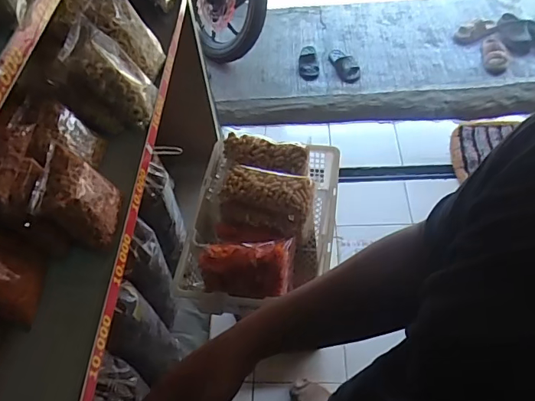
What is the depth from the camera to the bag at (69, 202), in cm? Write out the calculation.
Edge pixels: (38, 178), (116, 226)
Real size across the view: about 14.2 cm
Size in pixels = sqrt((116 - 38)^2 + (226 - 178)^2) = 92 px
Focal length: about 450 px
Depth = focal length * real size / size in pixels = 450 * 14.2 / 92 = 69.5 cm
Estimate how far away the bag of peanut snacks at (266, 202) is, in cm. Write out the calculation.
Edge pixels: (217, 194), (313, 211)
Real size across the view: about 24.8 cm
Size in pixels = sqrt((313 - 217)^2 + (211 - 194)^2) = 97 px
Depth = focal length * real size / size in pixels = 450 * 24.8 / 97 = 115.1 cm
